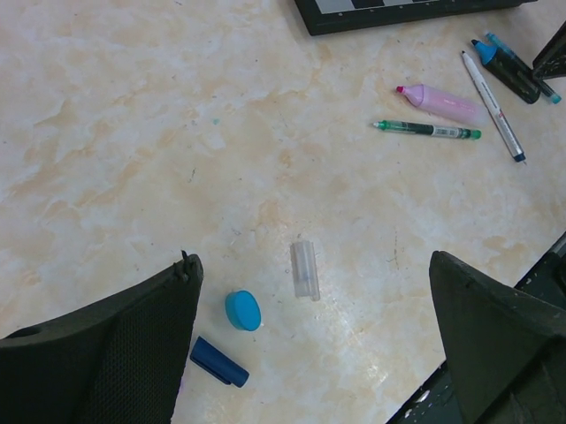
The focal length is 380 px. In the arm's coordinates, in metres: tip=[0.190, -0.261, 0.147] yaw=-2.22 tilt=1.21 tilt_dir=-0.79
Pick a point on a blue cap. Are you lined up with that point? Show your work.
Blue cap: at (242, 309)
Spot straight below the gripper: (251, 295)
Error right in the image: about -0.010 m
Error up in the image: about -0.011 m
Image right, in the arm's axes = (cos(yaw), sin(yaw)) = (cos(-2.22), sin(-2.22)) = (-0.605, -0.797)
Image up, in the arm's axes = (-sin(yaw), cos(yaw)) = (0.797, -0.605)
Move = error right * image right + error up * image up = -0.010 * (-0.605, -0.797) + (-0.011) * (0.797, -0.605) = (-0.003, 0.015) m
Target = tip + move = (0.190, -0.261) + (-0.003, 0.015) = (0.187, -0.246) m
Distance to move = sqrt((-0.003)^2 + 0.015^2) = 0.015 m
Lined up (within 0.02 m)? 0.015 < 0.02, so yes
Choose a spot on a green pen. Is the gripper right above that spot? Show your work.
Green pen: at (388, 125)
Spot straight below the gripper: (251, 295)
Error right in the image: about 0.111 m
Error up in the image: about 0.152 m
Image right, in the arm's axes = (cos(yaw), sin(yaw)) = (cos(-2.22), sin(-2.22)) = (-0.605, -0.797)
Image up, in the arm's axes = (-sin(yaw), cos(yaw)) = (0.797, -0.605)
Move = error right * image right + error up * image up = 0.111 * (-0.605, -0.797) + 0.152 * (0.797, -0.605) = (0.054, -0.180) m
Target = tip + move = (0.190, -0.261) + (0.054, -0.180) = (0.244, -0.441) m
Distance to move = sqrt(0.054^2 + (-0.180)^2) = 0.188 m
Lined up (within 0.02 m)? 0.188 >= 0.02, so no
